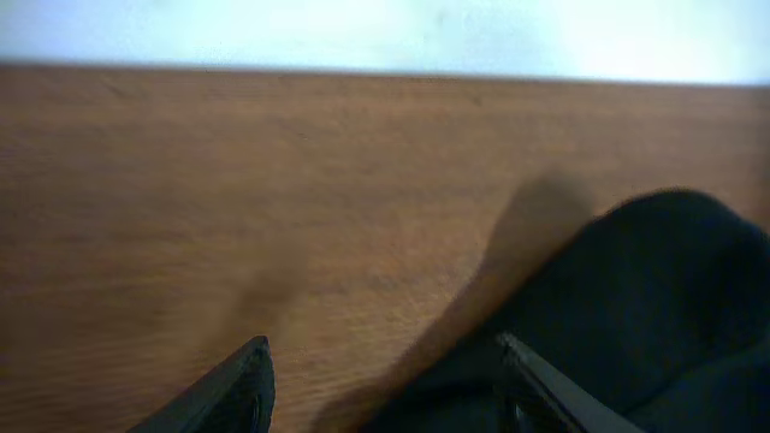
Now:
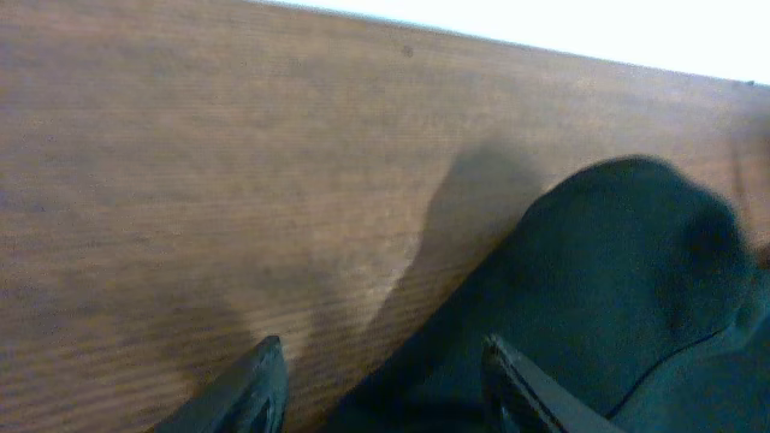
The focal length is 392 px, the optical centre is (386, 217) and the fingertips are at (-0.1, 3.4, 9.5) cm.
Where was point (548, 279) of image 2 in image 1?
[587, 291]
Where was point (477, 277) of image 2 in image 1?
[526, 287]
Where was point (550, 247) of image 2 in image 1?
[592, 265]
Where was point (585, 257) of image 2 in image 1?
[626, 274]
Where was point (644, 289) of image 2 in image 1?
[677, 304]
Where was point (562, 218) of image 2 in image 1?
[605, 242]
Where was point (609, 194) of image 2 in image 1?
[650, 223]
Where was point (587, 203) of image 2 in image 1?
[629, 231]
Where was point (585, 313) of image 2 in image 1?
[619, 322]
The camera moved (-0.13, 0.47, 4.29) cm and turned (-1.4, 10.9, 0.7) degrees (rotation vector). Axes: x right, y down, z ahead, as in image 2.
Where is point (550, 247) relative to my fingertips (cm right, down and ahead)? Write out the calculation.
In image 1: (592, 265)
Lens distortion: small
Without the rotation = (592, 265) rotated by (1.4, -10.9, -0.7) degrees = (505, 250)
Parallax in x = 505 - 550 = -45 px
Pixels from centre = 505 - 386 = 119 px
Depth = (focal length * move right - pixels from centre * move ahead) / parallax = (392 * (-0.13) - 119 * 4.29) / (-45) = (-50.96 - 510.51) / (-45) = -561.47 / (-45) = 12.5 cm
Right of the camera = (x - centre x) * depth / focal length = (550 - 386) * 12.5 / 392 = 5.2 cm
Down from the camera = (y - centre y) * depth / focal length = (247 - 217) * 12.5 / 392 = 1.0 cm
Offset = (right, down, depth) - fingertips = (5.2, 1.0, 12.5) - (-0.1, 3.4, 9.5) = (5.3, -2.4, 3.0) cm
Between the fingers? no
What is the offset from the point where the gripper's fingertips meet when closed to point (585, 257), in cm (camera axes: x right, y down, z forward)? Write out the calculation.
In image 1: (626, 274)
Lens distortion: small
Without the rotation = (626, 274) rotated by (1.4, -10.9, -0.7) degrees = (533, 257)
Parallax in x = 533 - 585 = -52 px
Pixels from centre = 533 - 386 = 147 px
Depth = (focal length * move right - pixels from centre * move ahead) / parallax = (392 * (-0.13) - 147 * 4.29) / (-52) = (-50.96 - 630.63) / (-52) = -681.59 / (-52) = 13.1 cm
Right of the camera = (x - centre x) * depth / focal length = (585 - 386) * 13.1 / 392 = 6.7 cm
Down from the camera = (y - centre y) * depth / focal length = (257 - 217) * 13.1 / 392 = 1.3 cm
Offset = (right, down, depth) - fingertips = (6.7, 1.3, 13.1) - (-0.1, 3.4, 9.5) = (6.8, -2.1, 3.6) cm
Between the fingers? no
